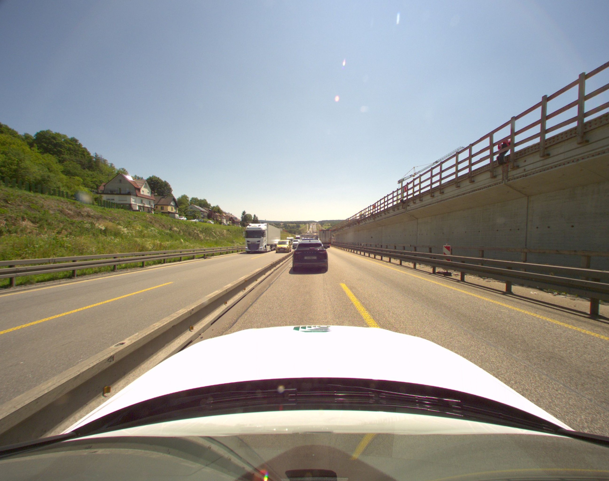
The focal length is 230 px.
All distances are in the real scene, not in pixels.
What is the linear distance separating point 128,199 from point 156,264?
6711 centimetres

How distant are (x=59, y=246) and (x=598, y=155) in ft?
76.2

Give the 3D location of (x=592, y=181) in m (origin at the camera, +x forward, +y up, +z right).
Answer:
(7.51, 1.87, 9.35)

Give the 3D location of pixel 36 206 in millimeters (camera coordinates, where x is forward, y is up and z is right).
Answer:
(17094, 2453, -20449)

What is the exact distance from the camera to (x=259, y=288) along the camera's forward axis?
24.5ft

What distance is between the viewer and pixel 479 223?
12633 mm

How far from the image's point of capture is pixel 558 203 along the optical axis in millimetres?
8579

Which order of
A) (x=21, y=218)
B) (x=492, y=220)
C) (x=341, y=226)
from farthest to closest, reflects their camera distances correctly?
(x=341, y=226)
(x=21, y=218)
(x=492, y=220)

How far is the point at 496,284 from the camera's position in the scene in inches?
308

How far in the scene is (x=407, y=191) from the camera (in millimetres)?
19216

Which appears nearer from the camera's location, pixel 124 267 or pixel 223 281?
pixel 223 281

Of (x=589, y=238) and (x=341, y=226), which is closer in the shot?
(x=589, y=238)

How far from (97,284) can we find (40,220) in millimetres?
13245

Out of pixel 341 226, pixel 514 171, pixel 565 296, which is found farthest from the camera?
pixel 341 226

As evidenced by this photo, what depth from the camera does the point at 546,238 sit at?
9023mm

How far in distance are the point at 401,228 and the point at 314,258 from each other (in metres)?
15.9

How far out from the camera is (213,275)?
34.1 ft

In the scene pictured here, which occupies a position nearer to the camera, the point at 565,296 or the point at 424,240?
the point at 565,296

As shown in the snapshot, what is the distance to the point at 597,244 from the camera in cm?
742

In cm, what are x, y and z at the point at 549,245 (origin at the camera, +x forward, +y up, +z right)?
(890, -24, 941)

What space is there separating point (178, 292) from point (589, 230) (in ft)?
44.4

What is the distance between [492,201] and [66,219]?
29.6 m

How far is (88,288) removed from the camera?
764cm
